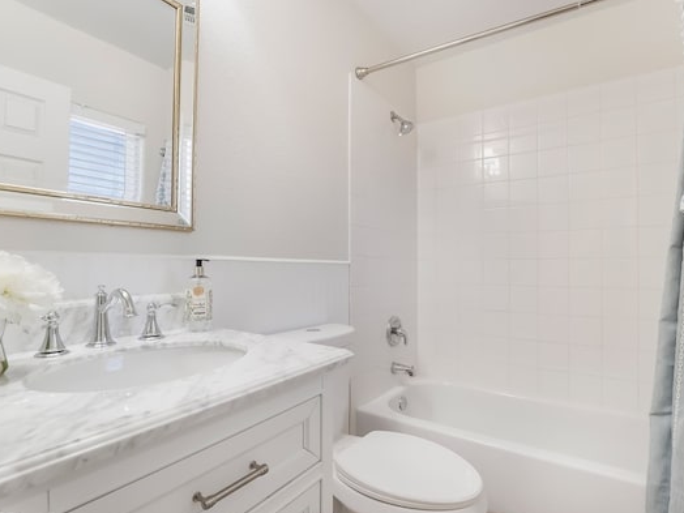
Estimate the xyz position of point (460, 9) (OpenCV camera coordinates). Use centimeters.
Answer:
(59, -123, 184)

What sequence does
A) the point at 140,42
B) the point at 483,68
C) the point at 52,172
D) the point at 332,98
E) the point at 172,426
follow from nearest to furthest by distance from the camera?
the point at 172,426 → the point at 52,172 → the point at 140,42 → the point at 332,98 → the point at 483,68

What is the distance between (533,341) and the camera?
1.95 meters

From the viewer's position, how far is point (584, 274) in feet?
6.00

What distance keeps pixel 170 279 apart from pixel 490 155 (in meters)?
1.81

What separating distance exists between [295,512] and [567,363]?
1.68 m

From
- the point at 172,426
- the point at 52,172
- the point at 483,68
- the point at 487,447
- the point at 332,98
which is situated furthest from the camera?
the point at 483,68

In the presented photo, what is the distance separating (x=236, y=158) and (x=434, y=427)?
1.29m

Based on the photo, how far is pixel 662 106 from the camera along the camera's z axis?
5.45 feet

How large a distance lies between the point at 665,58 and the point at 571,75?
38 cm

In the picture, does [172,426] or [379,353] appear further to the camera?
[379,353]

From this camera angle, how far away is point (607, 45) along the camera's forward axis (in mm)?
1779

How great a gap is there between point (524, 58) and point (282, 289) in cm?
182

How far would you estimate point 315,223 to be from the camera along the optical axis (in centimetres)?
157

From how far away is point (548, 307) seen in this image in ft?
6.27

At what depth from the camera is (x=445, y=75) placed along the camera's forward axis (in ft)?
7.37

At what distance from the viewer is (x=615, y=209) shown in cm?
176

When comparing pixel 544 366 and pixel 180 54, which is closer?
pixel 180 54

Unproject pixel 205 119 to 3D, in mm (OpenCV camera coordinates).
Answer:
(-420, -425, 1181)

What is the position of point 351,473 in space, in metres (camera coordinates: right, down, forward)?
(0.03, 0.68, 1.18)

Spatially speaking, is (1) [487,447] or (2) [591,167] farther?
(2) [591,167]

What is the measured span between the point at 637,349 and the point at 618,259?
0.43 meters

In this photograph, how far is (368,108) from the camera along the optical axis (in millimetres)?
1911
